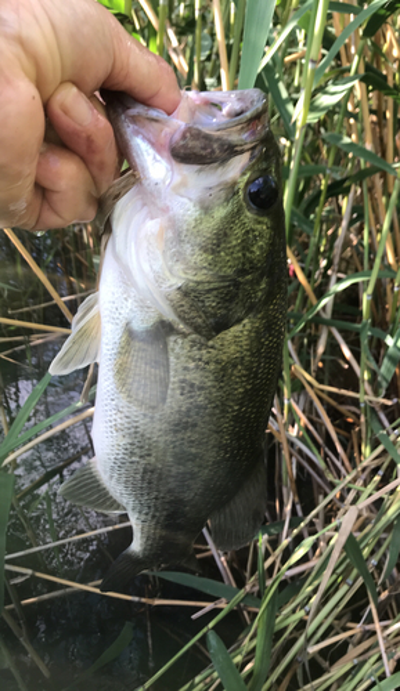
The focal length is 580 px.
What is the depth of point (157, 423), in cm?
33.4
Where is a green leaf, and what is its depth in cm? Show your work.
Pixel: (206, 586)
Opposite edges: (148, 571), (260, 603)
Span in the image = sqrt((260 - 148)^2 + (603 - 571)^2) = 116 px
Actual span: about 8.5 cm
Depth = focal length * actual span / span in the image = 580 * 8.5 / 116 = 42.5 cm
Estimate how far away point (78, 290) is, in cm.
57.4
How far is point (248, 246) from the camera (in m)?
0.311
